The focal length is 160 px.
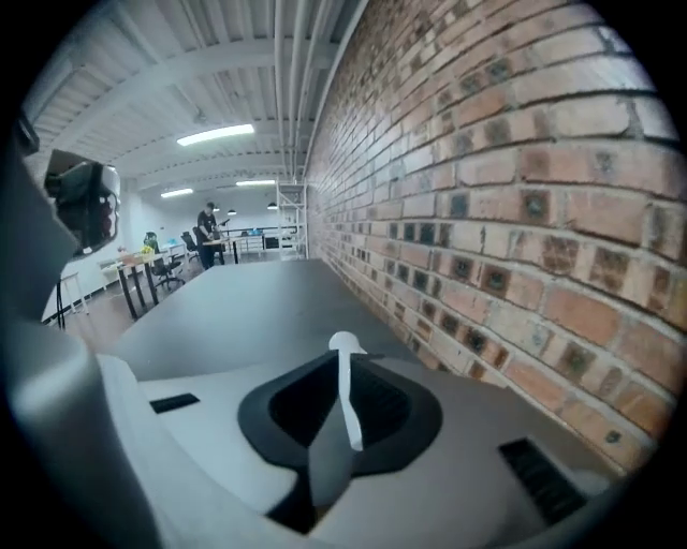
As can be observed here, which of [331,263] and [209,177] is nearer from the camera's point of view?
[331,263]

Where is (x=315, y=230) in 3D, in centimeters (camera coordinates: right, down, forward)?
(-41.5, -59.0, 227.6)

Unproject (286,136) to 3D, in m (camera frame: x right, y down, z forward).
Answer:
(-1.043, -2.427, 2.339)

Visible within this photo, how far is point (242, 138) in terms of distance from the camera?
2560 millimetres

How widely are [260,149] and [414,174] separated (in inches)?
179.41

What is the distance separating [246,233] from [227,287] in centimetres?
469.8

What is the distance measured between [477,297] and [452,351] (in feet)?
0.453

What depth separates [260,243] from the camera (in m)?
4.911

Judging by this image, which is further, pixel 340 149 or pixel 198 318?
pixel 340 149

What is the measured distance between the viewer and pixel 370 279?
2.210 feet

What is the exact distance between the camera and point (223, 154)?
3030 millimetres

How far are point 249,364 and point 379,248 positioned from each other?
20.58 inches

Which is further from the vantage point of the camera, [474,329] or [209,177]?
[209,177]

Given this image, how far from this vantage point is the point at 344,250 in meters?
1.009

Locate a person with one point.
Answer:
[204, 226]

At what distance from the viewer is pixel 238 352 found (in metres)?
0.298

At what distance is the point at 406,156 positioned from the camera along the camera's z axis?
377mm

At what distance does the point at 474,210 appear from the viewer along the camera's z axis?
234 mm
